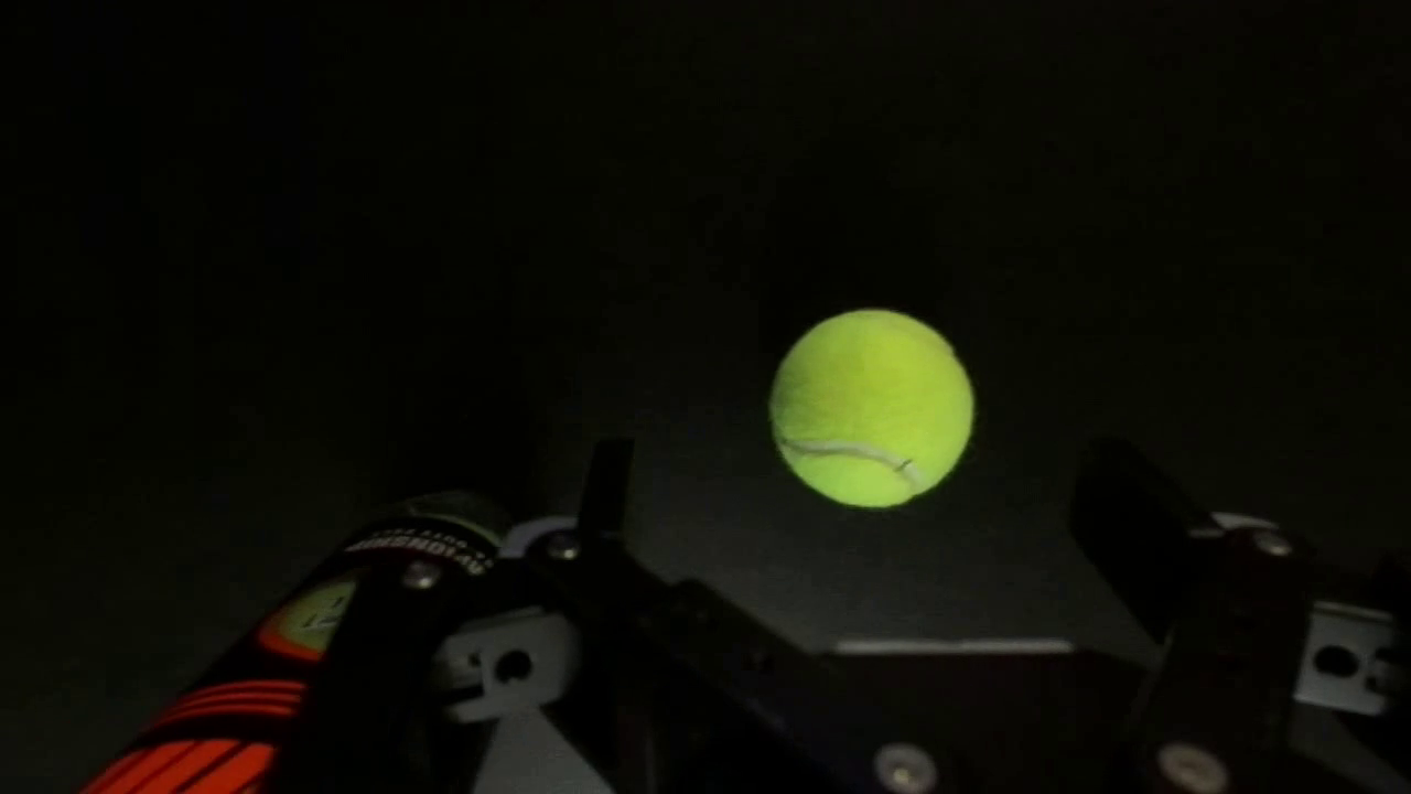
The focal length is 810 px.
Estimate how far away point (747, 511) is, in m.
0.325
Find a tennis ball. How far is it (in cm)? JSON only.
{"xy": [869, 398], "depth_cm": 25.1}
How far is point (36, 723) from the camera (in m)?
0.332
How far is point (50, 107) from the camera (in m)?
0.286
